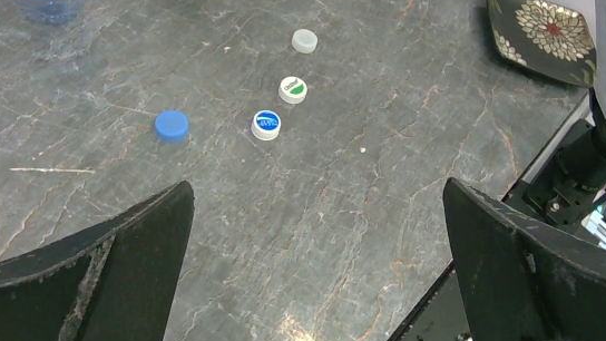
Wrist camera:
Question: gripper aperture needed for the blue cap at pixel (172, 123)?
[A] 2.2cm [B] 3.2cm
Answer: [B]

